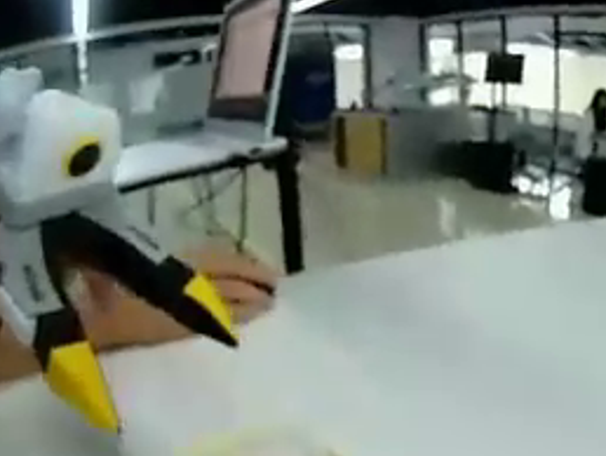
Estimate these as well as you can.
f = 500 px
Prompt: The spot at pixel (x=125, y=31) vs the spot at pixel (x=156, y=396): is the first one farther from the camera?
a: No b: Yes
Response: b

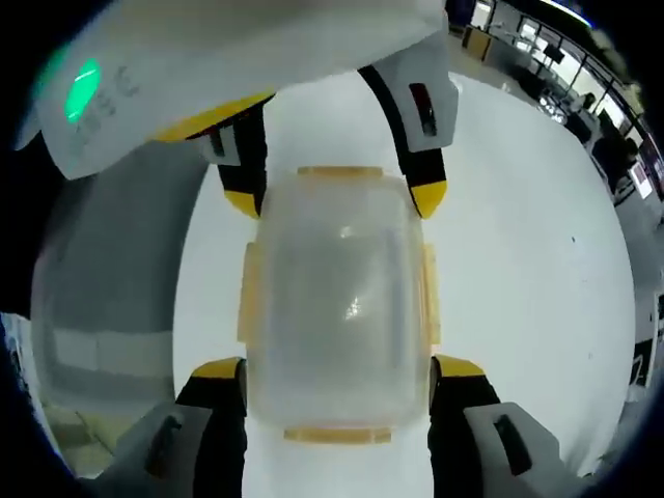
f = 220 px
Prompt: The spot at pixel (x=480, y=306) vs the spot at pixel (x=486, y=151): is the first one farther from the camera?
a: No b: Yes
Response: a

